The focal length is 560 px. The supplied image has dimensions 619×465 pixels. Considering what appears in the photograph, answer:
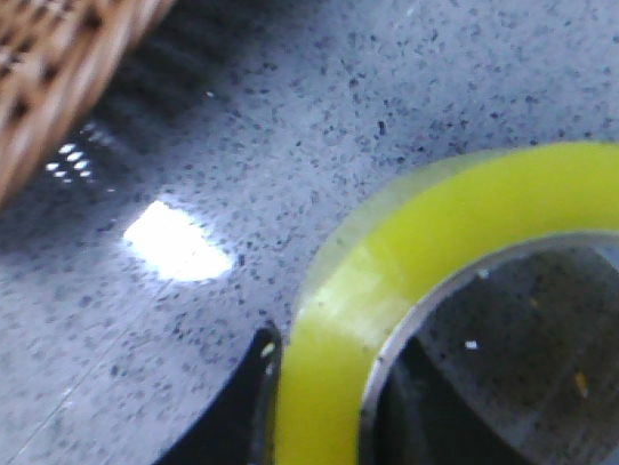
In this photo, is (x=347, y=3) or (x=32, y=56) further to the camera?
(x=347, y=3)

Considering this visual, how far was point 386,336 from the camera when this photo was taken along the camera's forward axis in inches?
3.67

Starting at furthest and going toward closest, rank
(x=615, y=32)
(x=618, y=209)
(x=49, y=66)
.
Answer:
(x=615, y=32)
(x=49, y=66)
(x=618, y=209)

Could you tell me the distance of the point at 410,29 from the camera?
179 millimetres

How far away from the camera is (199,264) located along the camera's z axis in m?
0.183

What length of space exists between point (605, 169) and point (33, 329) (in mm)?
172

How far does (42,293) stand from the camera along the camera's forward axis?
0.184m

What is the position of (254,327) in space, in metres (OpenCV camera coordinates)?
(-0.018, 0.031, 0.184)

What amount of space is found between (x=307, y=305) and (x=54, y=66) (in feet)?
0.236

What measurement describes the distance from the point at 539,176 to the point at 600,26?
0.383 feet

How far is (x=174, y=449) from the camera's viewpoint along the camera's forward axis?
0.249ft

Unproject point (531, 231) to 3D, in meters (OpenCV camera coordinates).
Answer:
(0.036, 0.000, 0.091)

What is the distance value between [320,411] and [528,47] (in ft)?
0.462

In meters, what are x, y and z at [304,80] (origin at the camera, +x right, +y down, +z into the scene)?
(-0.002, -0.049, 0.180)

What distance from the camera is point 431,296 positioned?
9.2cm

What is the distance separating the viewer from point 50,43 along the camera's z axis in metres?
0.115

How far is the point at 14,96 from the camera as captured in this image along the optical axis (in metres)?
0.116

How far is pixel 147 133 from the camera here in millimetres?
181

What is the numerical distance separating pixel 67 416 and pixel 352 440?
128 millimetres

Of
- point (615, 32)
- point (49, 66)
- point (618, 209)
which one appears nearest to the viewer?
point (618, 209)

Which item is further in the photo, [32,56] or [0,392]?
[0,392]

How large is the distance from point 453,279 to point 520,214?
15 millimetres
